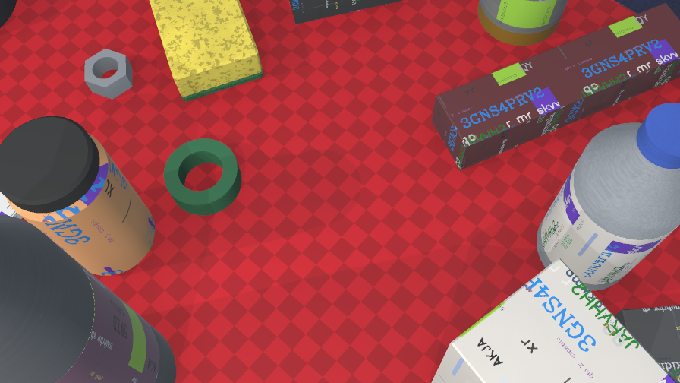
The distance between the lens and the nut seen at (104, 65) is 55.4 centimeters.
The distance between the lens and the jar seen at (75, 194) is 38.5 centimeters.
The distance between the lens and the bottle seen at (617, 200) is 36.6 centimeters.
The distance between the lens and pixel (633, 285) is 47.1 centimeters.
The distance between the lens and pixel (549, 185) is 50.4 centimeters.
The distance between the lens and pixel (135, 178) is 51.9 centimeters.
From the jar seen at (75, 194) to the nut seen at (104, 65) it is 20.2 centimeters.
